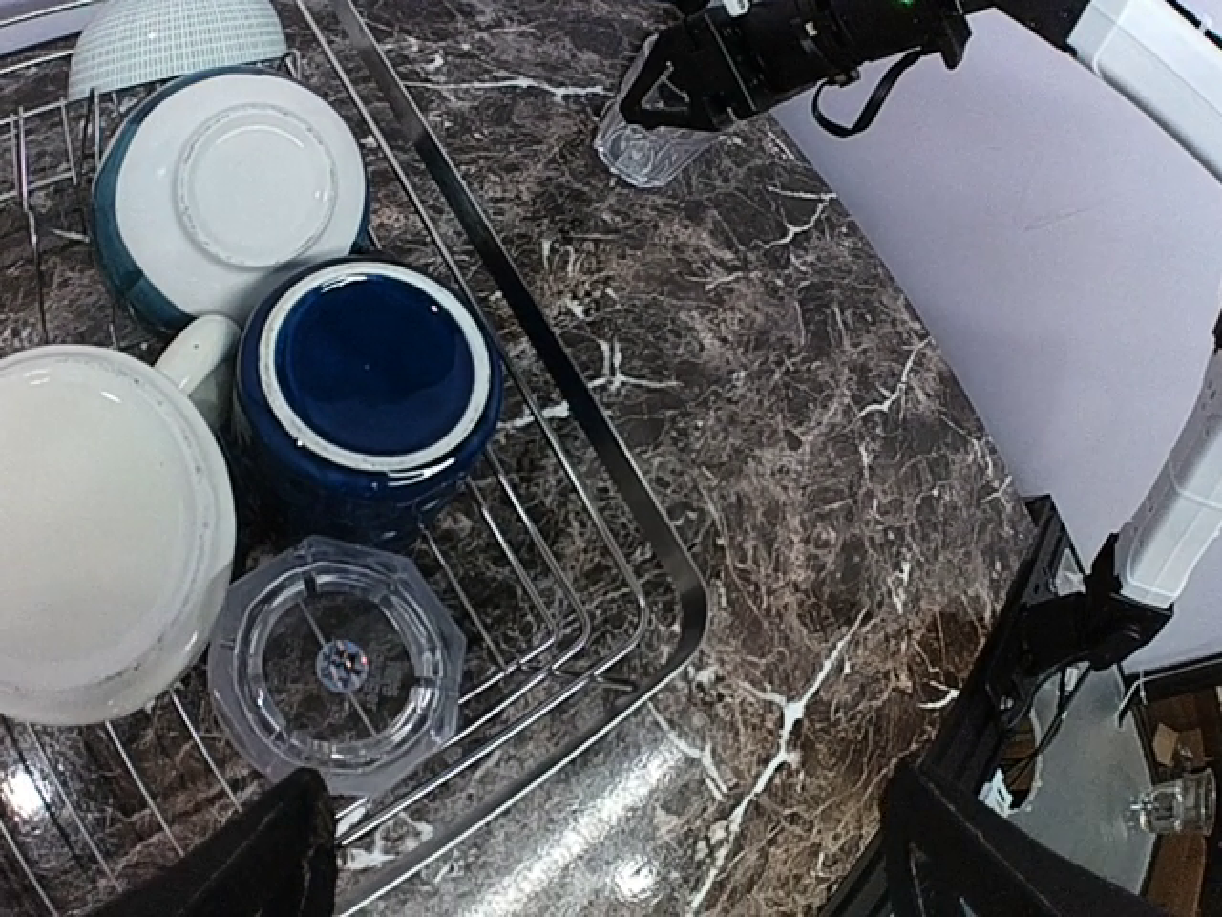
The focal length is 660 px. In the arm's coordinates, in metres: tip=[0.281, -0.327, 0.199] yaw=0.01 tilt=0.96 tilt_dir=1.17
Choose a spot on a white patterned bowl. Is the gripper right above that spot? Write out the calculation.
White patterned bowl: at (138, 42)
Going straight down, the gripper lands at: (386, 761)
Gap right in the picture ~ -0.167 m
Gap up in the picture ~ 0.241 m
Picture right, in the arm's axes = (cos(yaw), sin(yaw)) = (cos(0.01), sin(0.01)) = (1.000, 0.010)
Picture up, in the arm's axes = (-sin(yaw), cos(yaw)) = (-0.010, 1.000)
Move = gap right * picture right + gap up * picture up = -0.167 * (1.000, 0.010) + 0.241 * (-0.010, 1.000) = (-0.169, 0.239) m
New position = tip + move = (0.281, -0.327) + (-0.169, 0.239) = (0.112, -0.088) m
Distance to move = sqrt((-0.169)**2 + 0.239**2) = 0.293 m
Lined up (within 0.02 m)? 0.293 >= 0.02, so no
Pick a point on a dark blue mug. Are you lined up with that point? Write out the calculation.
Dark blue mug: at (367, 392)
Going straight down, the gripper lands at: (386, 761)
Gap right in the picture ~ -0.035 m
Gap up in the picture ~ 0.103 m
Picture right, in the arm's axes = (cos(yaw), sin(yaw)) = (cos(0.01), sin(0.01)) = (1.000, 0.010)
Picture up, in the arm's axes = (-sin(yaw), cos(yaw)) = (-0.010, 1.000)
Move = gap right * picture right + gap up * picture up = -0.035 * (1.000, 0.010) + 0.103 * (-0.010, 1.000) = (-0.036, 0.103) m
New position = tip + move = (0.281, -0.327) + (-0.036, 0.103) = (0.245, -0.224) m
Distance to move = sqrt((-0.036)**2 + 0.103**2) = 0.109 m
Lined up (within 0.02 m)? 0.109 >= 0.02, so no
